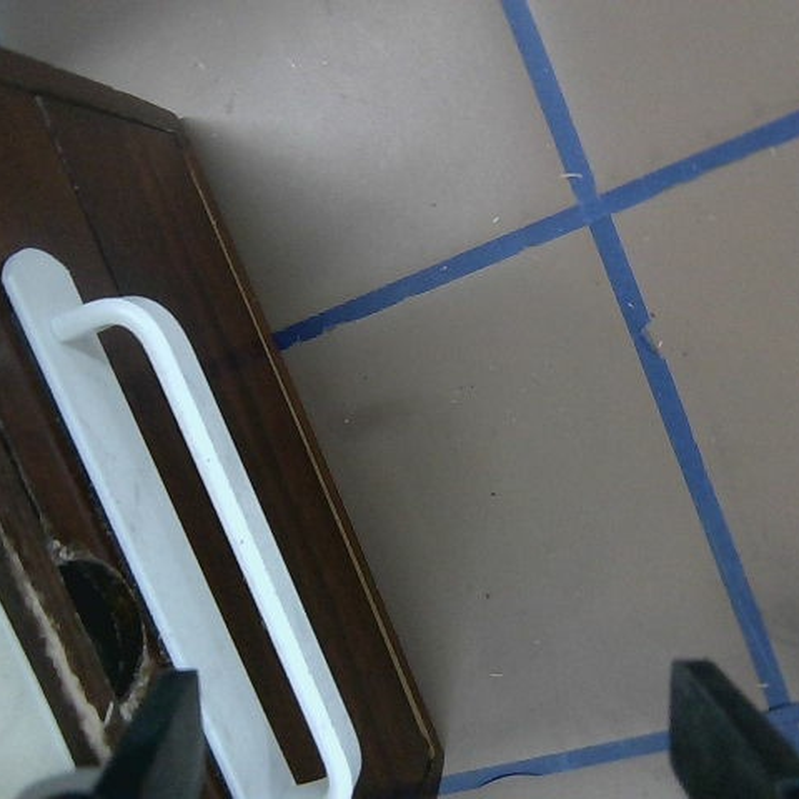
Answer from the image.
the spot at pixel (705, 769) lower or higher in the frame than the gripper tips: lower
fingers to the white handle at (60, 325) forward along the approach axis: 6.2 cm
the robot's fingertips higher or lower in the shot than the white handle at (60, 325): lower
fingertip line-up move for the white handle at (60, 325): left: 9.9 cm, then up: 7.4 cm
